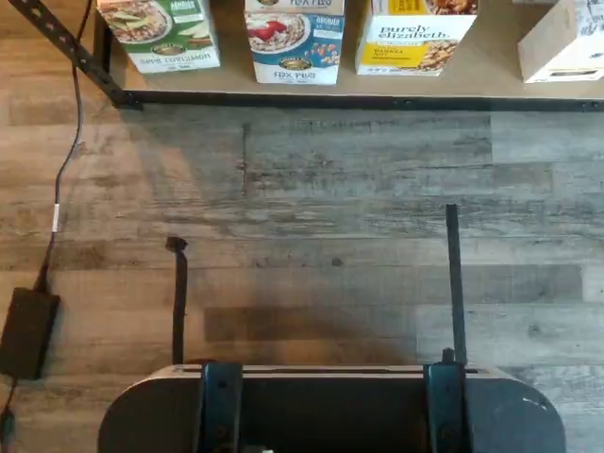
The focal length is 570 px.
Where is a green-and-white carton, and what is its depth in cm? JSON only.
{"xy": [166, 35], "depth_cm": 77.1}
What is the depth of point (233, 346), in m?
0.94
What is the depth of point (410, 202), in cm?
95.9
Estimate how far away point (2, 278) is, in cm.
95.3
